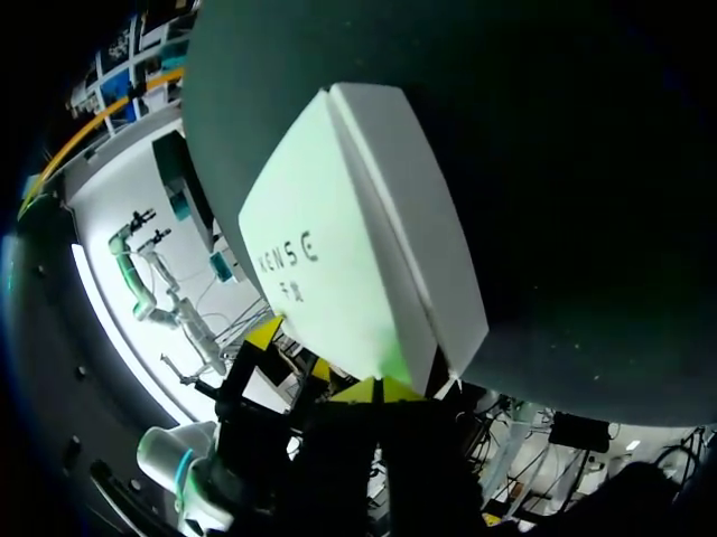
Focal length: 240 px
1. How do the spot at pixel x=226, y=293 and the spot at pixel x=411, y=393 compare, which is closer to the camera?
the spot at pixel x=411, y=393
2. what depth is the spot at pixel x=277, y=324 at
(in cm)
roughly 19.4 centimeters
3. what is the distance from camera to the spot at pixel x=249, y=293 minus the distance to the spot at pixel x=308, y=377
(in cm)
roughly 260.2 centimeters
4. Depth of the spot at pixel x=219, y=414 from the viewer in cm?
roughly 14.9 centimeters
